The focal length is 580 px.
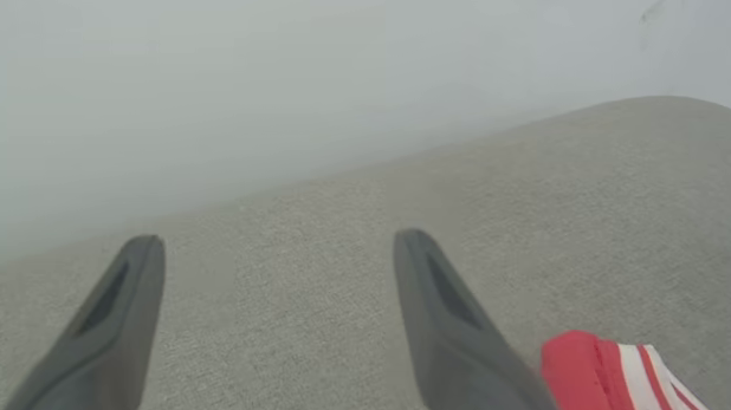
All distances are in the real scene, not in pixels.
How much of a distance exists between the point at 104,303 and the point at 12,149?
18.24 inches

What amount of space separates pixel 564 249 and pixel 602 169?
0.126 m

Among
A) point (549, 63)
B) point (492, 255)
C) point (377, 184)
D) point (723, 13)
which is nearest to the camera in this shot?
point (492, 255)

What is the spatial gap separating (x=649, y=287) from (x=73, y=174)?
461mm

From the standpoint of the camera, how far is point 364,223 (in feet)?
1.324

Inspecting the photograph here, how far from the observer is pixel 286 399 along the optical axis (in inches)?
10.98

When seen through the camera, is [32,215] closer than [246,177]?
Yes

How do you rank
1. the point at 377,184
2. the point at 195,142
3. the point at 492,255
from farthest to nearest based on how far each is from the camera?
the point at 195,142 → the point at 377,184 → the point at 492,255

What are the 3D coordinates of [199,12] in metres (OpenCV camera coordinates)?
(-0.143, -0.166, 0.489)

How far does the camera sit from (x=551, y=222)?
0.414 meters

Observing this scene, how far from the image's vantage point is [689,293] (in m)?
0.363

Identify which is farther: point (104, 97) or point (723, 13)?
point (723, 13)

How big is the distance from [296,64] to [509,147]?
215 mm

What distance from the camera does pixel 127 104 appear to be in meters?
0.496

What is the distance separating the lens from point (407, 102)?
66.2cm

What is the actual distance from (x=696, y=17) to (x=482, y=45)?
397 mm

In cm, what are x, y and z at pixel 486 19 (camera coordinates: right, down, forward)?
(13.3, -20.6, 66.2)

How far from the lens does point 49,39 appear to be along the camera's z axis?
438 mm

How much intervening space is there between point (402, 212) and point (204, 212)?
14.4 centimetres

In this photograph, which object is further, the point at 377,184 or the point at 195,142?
the point at 195,142

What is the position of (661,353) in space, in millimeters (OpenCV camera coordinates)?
(156, 79, 321)

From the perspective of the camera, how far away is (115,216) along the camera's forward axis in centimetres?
54.2

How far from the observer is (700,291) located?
0.366 metres
